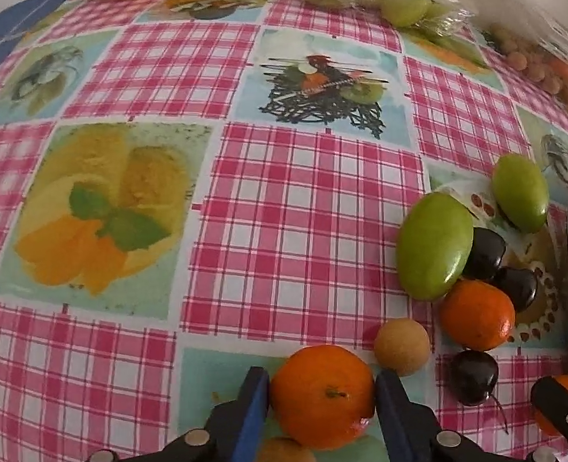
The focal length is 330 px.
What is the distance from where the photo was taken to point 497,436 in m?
0.122

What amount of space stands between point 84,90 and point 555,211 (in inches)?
14.91

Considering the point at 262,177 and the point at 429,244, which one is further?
the point at 262,177

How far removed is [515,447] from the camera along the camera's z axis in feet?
0.388

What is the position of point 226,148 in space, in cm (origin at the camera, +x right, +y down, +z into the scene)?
(-3.3, -4.8, 18.2)

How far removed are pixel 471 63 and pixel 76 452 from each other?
436mm

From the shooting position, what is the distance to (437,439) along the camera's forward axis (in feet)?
0.211

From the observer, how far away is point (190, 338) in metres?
0.133

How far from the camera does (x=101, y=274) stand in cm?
14.2

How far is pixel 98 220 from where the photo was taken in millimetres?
154

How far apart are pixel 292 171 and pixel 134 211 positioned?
0.086m

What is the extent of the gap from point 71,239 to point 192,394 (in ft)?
0.335

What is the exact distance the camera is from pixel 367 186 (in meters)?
0.181

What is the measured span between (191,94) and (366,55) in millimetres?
144

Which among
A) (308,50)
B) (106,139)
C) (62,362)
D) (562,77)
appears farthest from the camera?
(562,77)

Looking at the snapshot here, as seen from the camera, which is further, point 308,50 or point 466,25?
point 466,25

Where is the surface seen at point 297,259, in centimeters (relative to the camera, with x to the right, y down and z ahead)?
(0.6, 1.4, 15.6)

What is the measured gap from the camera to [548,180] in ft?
0.717

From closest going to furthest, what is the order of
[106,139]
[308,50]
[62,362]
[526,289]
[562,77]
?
[62,362] → [526,289] → [106,139] → [308,50] → [562,77]

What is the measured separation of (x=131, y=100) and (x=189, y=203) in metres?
0.099

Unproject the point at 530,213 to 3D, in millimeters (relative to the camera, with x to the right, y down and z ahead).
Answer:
(152, -18, 165)

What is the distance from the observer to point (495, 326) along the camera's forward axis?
12.2 centimetres

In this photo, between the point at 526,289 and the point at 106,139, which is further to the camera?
the point at 106,139
